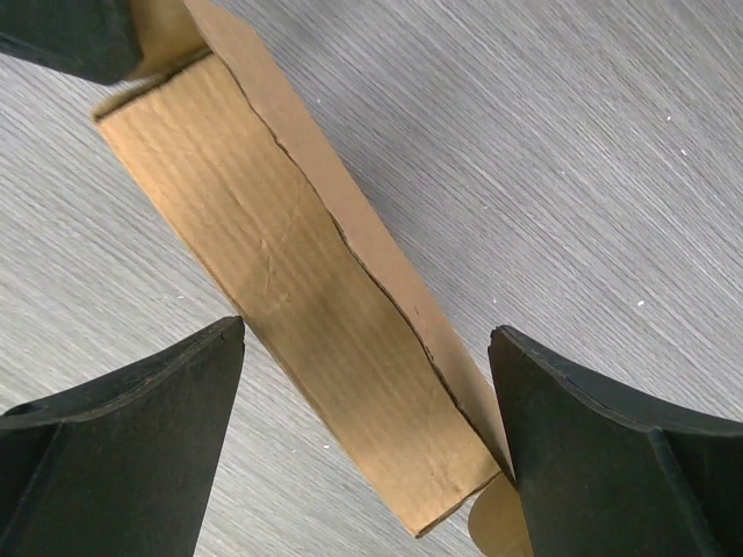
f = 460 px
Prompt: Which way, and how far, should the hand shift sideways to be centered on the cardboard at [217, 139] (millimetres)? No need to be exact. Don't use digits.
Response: forty-one millimetres left

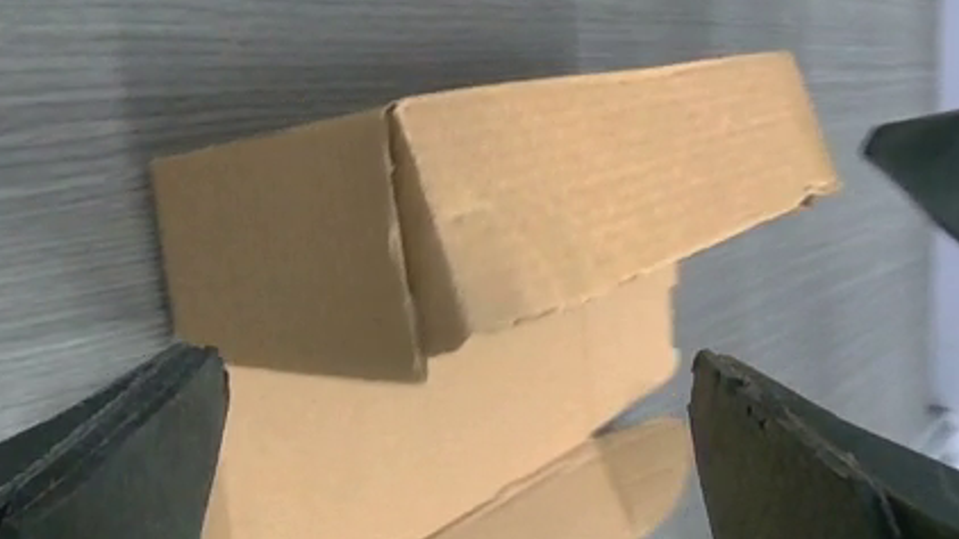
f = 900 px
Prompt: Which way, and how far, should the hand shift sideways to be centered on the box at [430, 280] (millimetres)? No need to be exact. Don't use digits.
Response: five millimetres left

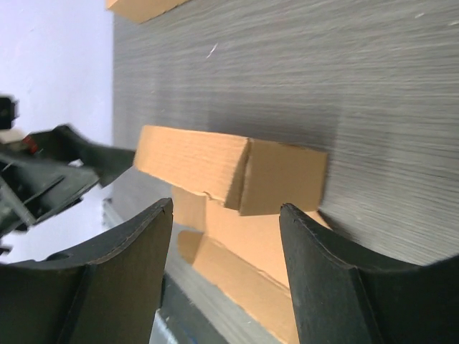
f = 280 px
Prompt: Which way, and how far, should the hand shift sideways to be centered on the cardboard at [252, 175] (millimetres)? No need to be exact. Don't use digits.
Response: seventeen millimetres right

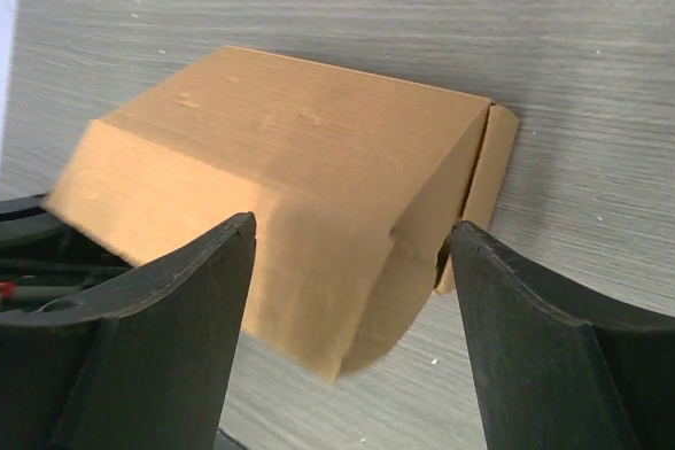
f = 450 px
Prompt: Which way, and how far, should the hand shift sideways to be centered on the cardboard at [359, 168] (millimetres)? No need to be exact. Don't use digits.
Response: three millimetres right

